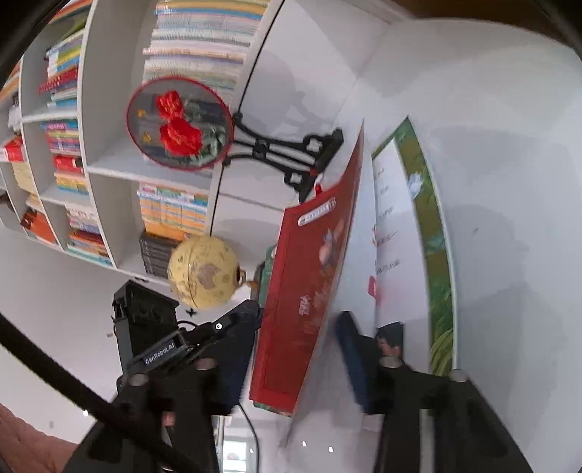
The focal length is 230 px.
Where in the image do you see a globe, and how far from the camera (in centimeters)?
(204, 271), 49.3 centimeters

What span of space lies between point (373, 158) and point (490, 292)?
6.84 inches

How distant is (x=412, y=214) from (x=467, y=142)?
0.218ft

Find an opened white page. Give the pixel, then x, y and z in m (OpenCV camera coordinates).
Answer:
(389,238), at (0.074, 0.000, 0.164)

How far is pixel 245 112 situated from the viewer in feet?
1.26

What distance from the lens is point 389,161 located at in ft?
0.61

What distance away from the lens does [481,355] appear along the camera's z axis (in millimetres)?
70

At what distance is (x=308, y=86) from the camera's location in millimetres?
346

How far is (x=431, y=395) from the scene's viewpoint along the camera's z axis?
57 mm

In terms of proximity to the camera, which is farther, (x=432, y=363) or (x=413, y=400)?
(x=432, y=363)

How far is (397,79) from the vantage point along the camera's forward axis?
0.20 m

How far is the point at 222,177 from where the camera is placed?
492mm

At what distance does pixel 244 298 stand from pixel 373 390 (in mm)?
857

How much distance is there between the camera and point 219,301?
20.92 inches

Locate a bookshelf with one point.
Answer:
(102, 169)

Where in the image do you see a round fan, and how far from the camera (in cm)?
(178,122), 31.6 cm

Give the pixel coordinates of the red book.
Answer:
[302, 294]

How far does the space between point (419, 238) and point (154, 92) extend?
0.39 meters

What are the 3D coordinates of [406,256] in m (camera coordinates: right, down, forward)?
(0.077, 0.012, 0.140)

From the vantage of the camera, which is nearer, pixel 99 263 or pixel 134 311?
pixel 134 311

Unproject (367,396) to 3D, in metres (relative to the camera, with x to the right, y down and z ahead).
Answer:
(0.027, 0.055, 0.064)

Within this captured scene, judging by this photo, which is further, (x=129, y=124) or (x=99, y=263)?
(x=99, y=263)
